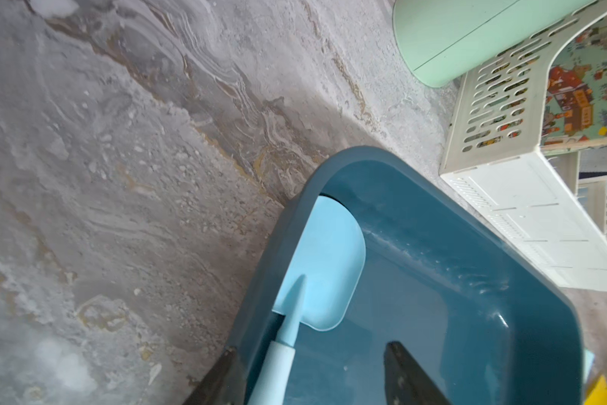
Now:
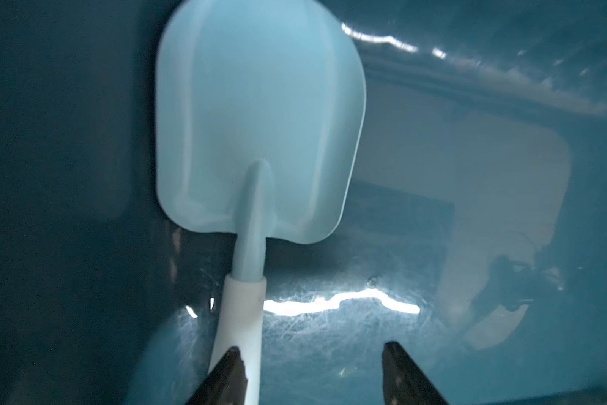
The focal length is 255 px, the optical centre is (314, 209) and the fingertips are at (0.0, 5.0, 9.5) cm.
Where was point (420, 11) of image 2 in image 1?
[386, 225]
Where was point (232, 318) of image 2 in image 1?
[275, 370]
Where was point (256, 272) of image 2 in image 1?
[292, 340]
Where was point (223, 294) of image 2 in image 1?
[266, 354]
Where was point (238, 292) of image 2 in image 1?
[279, 351]
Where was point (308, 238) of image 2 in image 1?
[321, 327]
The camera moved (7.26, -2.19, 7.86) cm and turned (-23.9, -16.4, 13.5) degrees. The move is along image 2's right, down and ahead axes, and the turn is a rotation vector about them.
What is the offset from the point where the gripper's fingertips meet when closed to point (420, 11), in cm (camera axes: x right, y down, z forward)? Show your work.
In image 1: (386, 225)
Lens distortion: small, but non-square pixels can throw off triangulation
Depth ≈ 9.9 cm
Right of the camera ≈ 4.1 cm
Down from the camera ≈ -7.2 cm
From the fingertips = (right, down, depth) - fingertips = (4.1, -7.2, 9.9) - (0.0, 5.0, 9.5) = (4.1, -12.2, 0.4) cm
Would the fingertips close on that exact spot? no
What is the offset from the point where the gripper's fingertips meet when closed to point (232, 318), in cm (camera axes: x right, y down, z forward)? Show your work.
In image 1: (275, 370)
Lens distortion: small
Corrected for the turn = (275, 370) rotated by (23.9, 16.4, -13.5) degrees = (371, 244)
Disparity in x = 371 - 232 = 139 px
Pixels from centre = 371 - 314 = 57 px
Depth = (focal length × move right - pixels from centre × move ahead) / disparity = (255 × 7.26 - 57 × 7.86) / 139 = (1851.3 - 448.02) / 139 = 1403.28 / 139 = 10.1 cm
Right of the camera ≈ -3.2 cm
Down from the camera ≈ 4.0 cm
From the fingertips = (right, down, depth) - fingertips = (-3.2, 4.0, 10.1) - (0.0, 5.0, 9.5) = (-3.2, -1.0, 0.6) cm
Would the fingertips close on that exact spot? maybe
